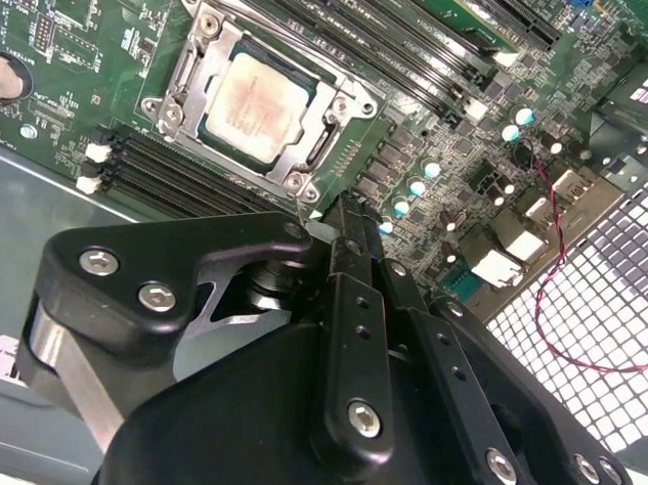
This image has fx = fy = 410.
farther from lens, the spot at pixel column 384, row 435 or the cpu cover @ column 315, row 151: The cpu cover @ column 315, row 151
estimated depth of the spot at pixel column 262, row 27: 0.180 m
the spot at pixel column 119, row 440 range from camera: 0.052 m
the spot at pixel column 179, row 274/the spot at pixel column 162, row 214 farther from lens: The spot at pixel column 162, row 214
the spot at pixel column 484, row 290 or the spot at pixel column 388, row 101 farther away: The spot at pixel column 484, row 290
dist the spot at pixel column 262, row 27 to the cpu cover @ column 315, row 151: 0.062 m
